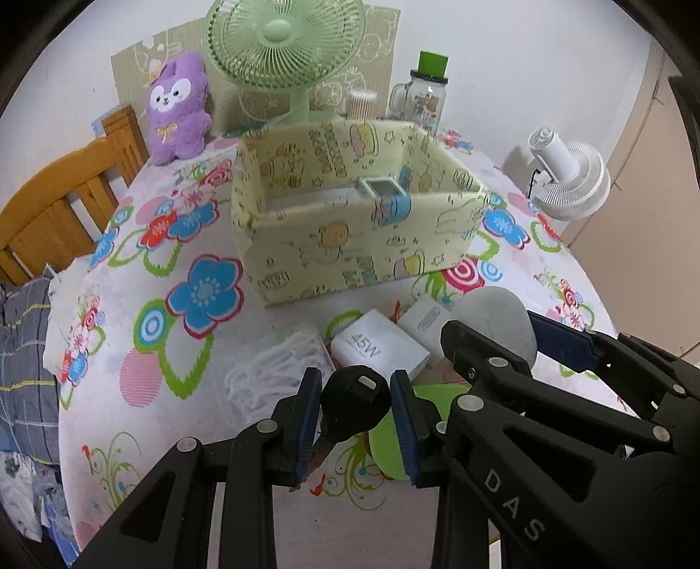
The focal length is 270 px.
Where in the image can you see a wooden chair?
(57, 197)

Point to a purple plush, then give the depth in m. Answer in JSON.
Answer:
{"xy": [177, 110], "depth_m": 0.296}

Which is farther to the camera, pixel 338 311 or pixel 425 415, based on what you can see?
pixel 338 311

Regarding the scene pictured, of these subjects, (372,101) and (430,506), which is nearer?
(430,506)

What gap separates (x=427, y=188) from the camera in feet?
0.839

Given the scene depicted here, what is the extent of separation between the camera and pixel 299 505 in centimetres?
14.6

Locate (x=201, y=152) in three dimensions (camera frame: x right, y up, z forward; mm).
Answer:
(-285, 288, 385)

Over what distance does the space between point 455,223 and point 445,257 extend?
4.6 centimetres

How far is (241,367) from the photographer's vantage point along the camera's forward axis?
178mm

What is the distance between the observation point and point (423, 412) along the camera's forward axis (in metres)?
0.080

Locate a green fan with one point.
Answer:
(285, 48)

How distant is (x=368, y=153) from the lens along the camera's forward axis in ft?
0.888

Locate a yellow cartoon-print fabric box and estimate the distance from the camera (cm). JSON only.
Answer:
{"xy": [350, 245], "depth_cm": 18.2}

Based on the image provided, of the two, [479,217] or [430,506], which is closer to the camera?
[430,506]

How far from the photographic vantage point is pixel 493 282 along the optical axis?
26.0 cm

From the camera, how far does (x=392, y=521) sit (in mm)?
143

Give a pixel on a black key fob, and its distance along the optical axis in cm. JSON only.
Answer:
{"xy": [355, 405], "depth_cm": 10.8}

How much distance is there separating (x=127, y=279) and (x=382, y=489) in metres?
0.334

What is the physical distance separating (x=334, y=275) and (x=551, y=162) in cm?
72.1

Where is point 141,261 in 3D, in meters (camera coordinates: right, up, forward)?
(-0.252, 0.053, 0.245)

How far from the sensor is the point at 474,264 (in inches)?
10.68

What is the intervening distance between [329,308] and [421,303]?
77 mm
